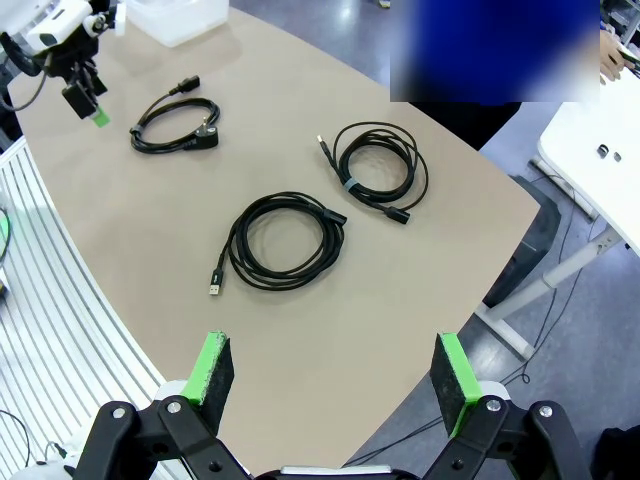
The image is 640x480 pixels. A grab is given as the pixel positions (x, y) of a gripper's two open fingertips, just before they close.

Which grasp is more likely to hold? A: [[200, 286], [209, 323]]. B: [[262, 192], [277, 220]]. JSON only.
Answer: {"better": "B", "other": "misses"}

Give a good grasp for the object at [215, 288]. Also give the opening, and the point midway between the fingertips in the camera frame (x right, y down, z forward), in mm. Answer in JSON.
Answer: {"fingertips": [[286, 258], [324, 292]], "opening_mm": 68, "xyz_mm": [-22, 36, 467]}

